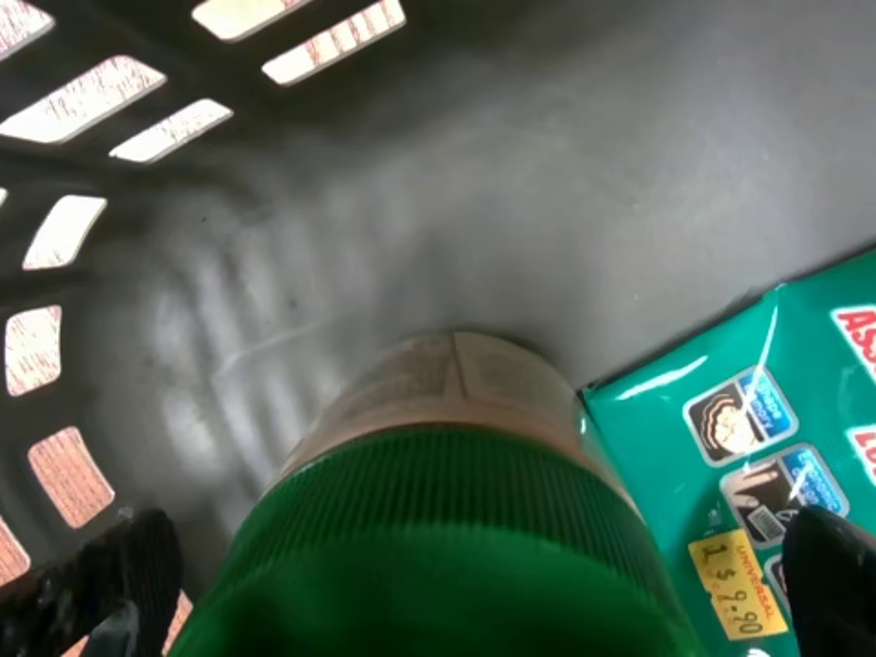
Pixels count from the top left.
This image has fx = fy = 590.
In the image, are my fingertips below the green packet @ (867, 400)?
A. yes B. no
A
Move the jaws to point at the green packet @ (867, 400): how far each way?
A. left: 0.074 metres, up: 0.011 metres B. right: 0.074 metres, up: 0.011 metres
B
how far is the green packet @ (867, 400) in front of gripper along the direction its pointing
0.025 metres
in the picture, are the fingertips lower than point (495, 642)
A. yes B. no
B
